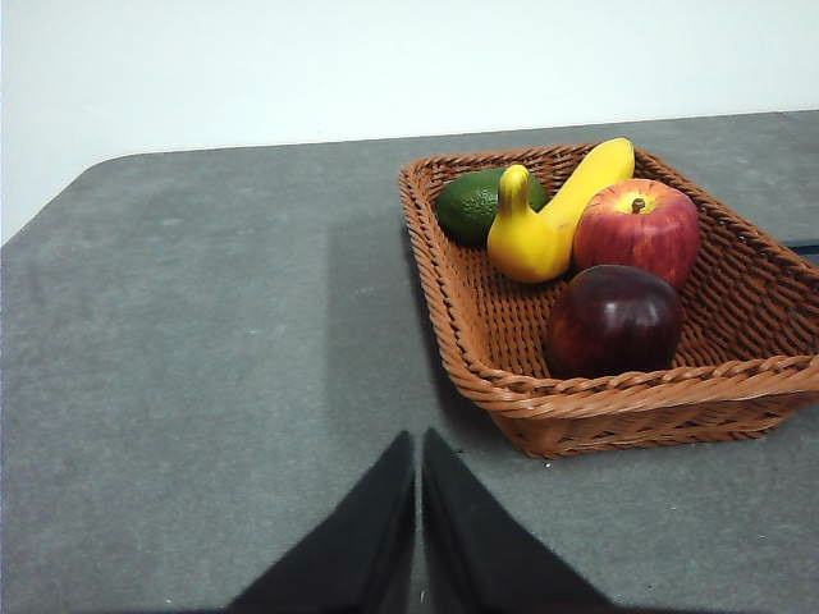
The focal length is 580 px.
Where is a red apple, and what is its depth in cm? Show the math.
Pixel: (639, 229)
Edges: (580, 217), (700, 240)
Size in the image = √((700 − 580)² + (240 − 217)²) = 122 px
Actual size ≈ 6.7 cm
Depth = focal length × actual size / size in the image = 580 × 6.7 / 122 = 31.9 cm
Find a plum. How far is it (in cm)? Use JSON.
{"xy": [616, 320], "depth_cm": 26.5}
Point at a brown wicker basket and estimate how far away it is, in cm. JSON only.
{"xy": [467, 335], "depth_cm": 25.2}
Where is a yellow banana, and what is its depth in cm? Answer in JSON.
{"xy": [550, 219], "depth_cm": 36.2}
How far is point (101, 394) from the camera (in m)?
0.326
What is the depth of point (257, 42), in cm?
63.3
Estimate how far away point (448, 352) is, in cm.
24.5
